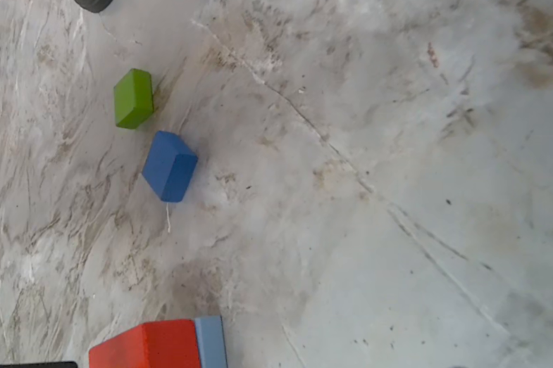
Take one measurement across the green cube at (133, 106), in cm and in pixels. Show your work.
True size ≈ 3.8 cm
Endpoints: (130, 69), (135, 127)
Size in pixels = √((135 − 130)² + (127 − 69)²) = 58 px
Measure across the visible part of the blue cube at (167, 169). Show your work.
True size ≈ 3.3 cm
Endpoints: (157, 195), (180, 139)
Size in pixels = √((180 − 157)² + (195 − 139)²) = 61 px
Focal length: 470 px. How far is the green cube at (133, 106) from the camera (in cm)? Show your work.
Distance = focal length × true size / size in pixels = 470 × 3.8 / 58 = 30.8 cm
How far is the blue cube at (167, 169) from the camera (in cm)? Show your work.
Distance = focal length × true size / size in pixels = 470 × 3.3 / 61 = 25.4 cm
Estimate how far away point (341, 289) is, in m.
0.188
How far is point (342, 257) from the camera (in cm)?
18.9
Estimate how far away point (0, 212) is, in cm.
59.3
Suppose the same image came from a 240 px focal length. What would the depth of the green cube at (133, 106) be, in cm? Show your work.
Distance = focal length × true size / size in pixels = 240 × 3.8 / 58 = 15.7 cm
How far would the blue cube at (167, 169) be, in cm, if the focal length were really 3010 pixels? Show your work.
Distance = focal length × true size / size in pixels = 3010 × 3.3 / 61 = 162.8 cm
